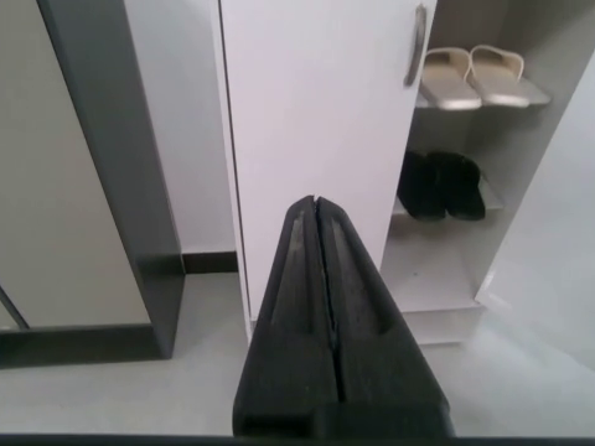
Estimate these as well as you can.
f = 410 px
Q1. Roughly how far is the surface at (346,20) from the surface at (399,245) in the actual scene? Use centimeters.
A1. I get 63.5 centimeters.

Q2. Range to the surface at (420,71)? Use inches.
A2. Roughly 22.5 inches from the viewpoint.

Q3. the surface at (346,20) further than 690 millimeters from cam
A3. No

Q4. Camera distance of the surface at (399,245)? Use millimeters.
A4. The camera is 1034 millimeters from the surface at (399,245).

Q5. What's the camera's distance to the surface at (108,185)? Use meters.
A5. I'd say 0.640 meters.

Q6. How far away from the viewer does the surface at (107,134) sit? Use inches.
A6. About 25.2 inches from the camera.

